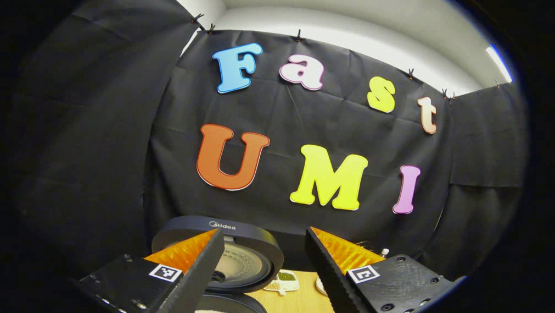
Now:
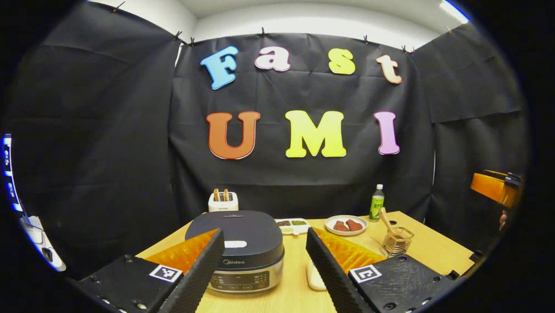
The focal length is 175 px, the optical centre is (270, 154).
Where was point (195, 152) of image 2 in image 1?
[178, 168]
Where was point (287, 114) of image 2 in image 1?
[303, 148]
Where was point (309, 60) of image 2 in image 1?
[346, 84]
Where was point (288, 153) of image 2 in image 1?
[293, 196]
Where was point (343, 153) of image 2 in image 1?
[355, 206]
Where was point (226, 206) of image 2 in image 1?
hidden
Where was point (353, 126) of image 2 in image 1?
[374, 177]
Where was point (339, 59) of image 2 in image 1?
[380, 91]
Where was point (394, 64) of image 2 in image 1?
[433, 109]
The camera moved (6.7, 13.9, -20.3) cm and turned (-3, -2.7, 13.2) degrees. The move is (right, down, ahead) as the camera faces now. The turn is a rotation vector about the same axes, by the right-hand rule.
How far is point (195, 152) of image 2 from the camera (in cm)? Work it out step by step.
In image 1: (178, 168)
Lens distortion: too large to triangulate
Estimated depth ~ 92.5 cm
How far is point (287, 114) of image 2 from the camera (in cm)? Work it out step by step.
In image 1: (303, 148)
Lens distortion: too large to triangulate
Estimated depth ~ 91.1 cm
